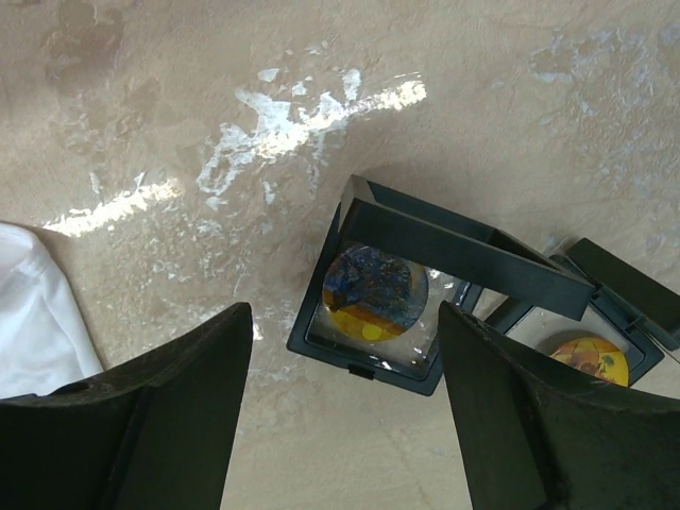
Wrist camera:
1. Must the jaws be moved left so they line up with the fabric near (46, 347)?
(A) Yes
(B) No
(A) Yes
